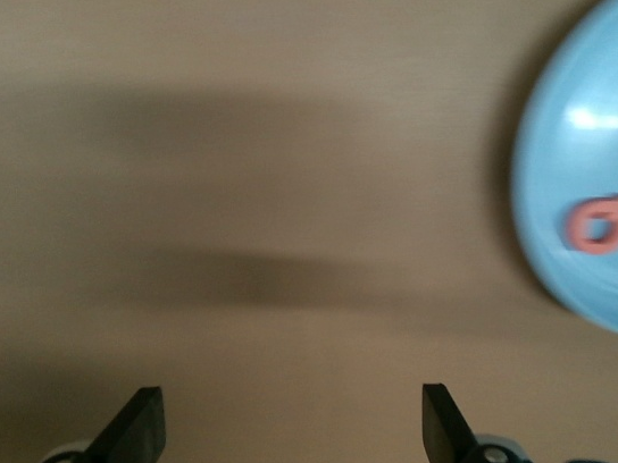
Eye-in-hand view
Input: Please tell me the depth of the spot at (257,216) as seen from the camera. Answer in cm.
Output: 24.7 cm
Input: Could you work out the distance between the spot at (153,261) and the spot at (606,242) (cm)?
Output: 25.5 cm
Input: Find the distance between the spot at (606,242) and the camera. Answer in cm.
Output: 23.7 cm
